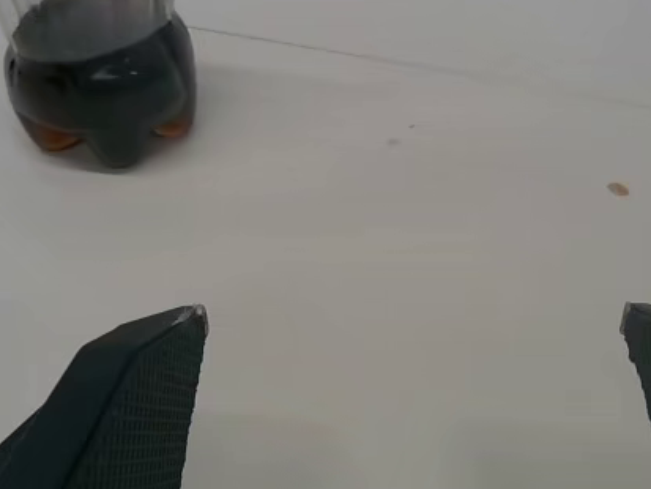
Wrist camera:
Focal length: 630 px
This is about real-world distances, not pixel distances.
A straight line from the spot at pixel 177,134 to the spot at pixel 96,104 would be 1.4 inches long.
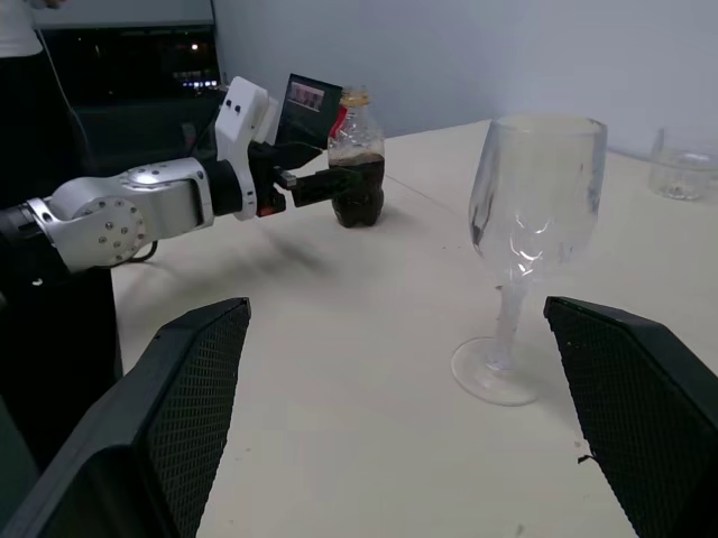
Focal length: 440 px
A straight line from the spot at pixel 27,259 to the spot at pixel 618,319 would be 14.0 inches long.
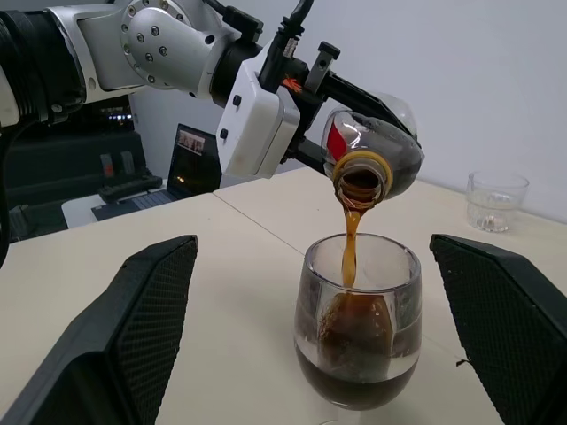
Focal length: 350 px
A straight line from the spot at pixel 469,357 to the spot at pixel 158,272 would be 2.9 inches long.
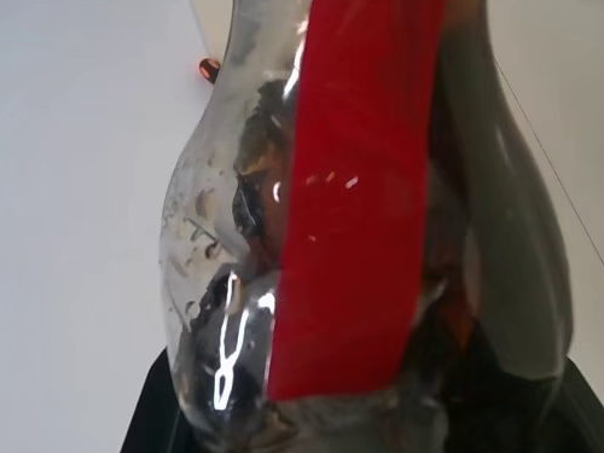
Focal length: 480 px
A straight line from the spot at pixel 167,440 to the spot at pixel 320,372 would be 0.8 inches long.
